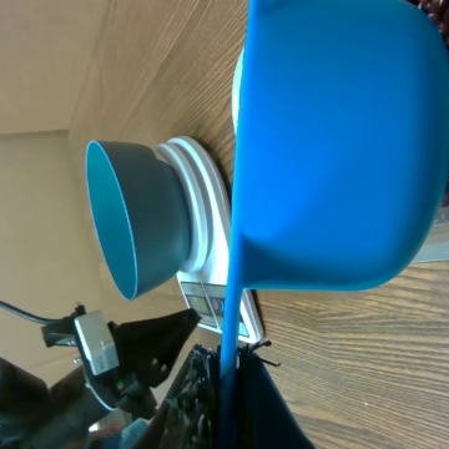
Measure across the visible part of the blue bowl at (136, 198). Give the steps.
Real size ≈ 13.6 cm
Edges: (122, 142), (157, 284)
Size in the image = √((157 - 122)² + (284 - 142)²) = 146 px
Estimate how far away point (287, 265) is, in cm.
8.0
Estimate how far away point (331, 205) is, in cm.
7.7
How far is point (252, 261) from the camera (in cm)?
8.0
